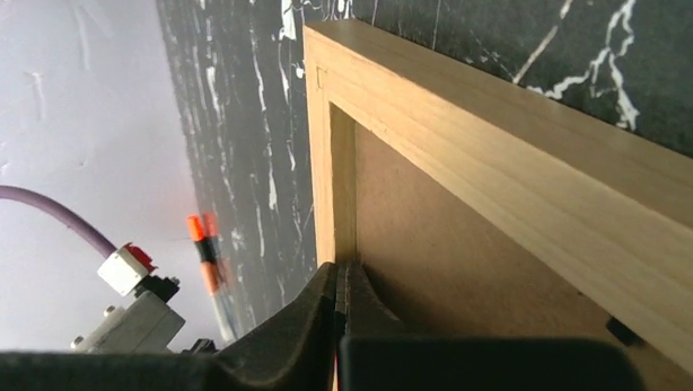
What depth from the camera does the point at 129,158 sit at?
2.102 ft

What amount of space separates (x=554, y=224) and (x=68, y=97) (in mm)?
624

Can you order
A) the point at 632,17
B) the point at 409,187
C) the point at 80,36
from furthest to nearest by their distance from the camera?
the point at 80,36 > the point at 409,187 > the point at 632,17

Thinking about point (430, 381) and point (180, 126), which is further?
point (180, 126)

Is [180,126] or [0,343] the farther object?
[0,343]

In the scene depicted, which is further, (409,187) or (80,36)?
(80,36)

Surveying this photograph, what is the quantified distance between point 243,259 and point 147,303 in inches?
8.24

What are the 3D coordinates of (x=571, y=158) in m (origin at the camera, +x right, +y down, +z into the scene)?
(0.028, -0.005, 0.059)

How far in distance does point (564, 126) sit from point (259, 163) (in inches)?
8.94

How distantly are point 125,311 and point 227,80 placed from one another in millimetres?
149

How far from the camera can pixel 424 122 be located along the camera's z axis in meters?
0.084

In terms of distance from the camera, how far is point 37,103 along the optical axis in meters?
0.559

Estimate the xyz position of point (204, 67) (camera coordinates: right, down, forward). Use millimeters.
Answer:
(-101, -92, 358)

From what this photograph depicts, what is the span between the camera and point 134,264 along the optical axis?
235 mm

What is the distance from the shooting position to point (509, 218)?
0.070m

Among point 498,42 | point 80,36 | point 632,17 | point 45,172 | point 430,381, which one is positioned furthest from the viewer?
point 45,172

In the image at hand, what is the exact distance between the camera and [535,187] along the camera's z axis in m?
0.064

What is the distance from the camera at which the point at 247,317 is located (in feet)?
1.649

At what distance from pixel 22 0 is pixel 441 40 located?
55.5cm

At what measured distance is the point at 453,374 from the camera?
3.2 cm

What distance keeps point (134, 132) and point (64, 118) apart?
0.077m

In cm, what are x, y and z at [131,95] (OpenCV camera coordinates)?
(-25.8, -12.0, 59.9)

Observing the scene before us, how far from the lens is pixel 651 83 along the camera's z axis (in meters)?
0.061
